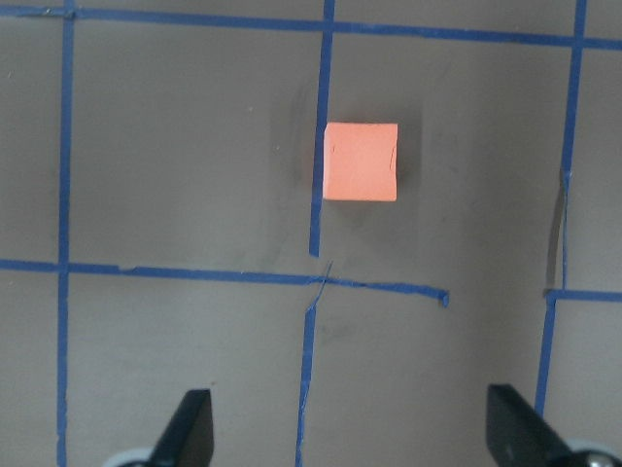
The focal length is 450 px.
How far into the scene is point (473,372), counting from the camera, in millimetres? No need to be exact. Digits only. 454
dist point (392,216) to point (94,36), in millimetres? No need to be exact. Digits only. 328
Looking at this photo, what's the depth of point (392,216), in millimetres? No need to be exact. Digits only. 439
Need depth of point (35,318) from the camera. [millimetres] No need to be exact. Digits only. 447
Please tell me the depth of point (376,207) as seen from the camera. [millimetres] No need to be exact. Digits only. 438
